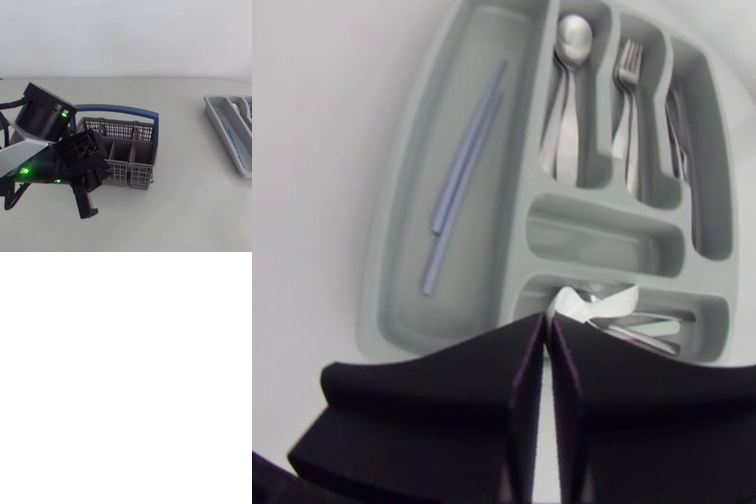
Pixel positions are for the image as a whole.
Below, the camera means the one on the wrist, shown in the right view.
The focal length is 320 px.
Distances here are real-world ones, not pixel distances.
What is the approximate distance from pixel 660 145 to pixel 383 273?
9.82 inches

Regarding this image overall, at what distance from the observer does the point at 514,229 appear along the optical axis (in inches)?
7.45

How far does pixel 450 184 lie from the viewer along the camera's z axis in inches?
8.85

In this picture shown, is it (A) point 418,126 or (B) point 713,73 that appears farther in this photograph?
(B) point 713,73

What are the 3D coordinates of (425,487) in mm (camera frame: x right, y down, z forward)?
(-10, 28, 29)

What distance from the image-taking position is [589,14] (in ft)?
0.840

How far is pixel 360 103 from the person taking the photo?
228 mm

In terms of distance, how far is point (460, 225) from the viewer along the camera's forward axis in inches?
8.87

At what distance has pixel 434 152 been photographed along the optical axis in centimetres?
23.1

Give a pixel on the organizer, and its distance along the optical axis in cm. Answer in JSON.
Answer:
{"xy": [390, 266], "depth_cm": 19.2}

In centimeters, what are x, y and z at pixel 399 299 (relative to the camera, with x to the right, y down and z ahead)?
(-7.1, 3.2, 20.6)

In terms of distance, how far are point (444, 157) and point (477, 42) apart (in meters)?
0.133

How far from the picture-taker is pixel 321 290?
0.197 meters

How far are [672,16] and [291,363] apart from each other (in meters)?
0.657

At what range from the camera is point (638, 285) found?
199 mm

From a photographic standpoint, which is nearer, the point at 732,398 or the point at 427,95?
the point at 732,398

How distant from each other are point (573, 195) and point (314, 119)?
8.67 inches

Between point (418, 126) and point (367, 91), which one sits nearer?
point (418, 126)
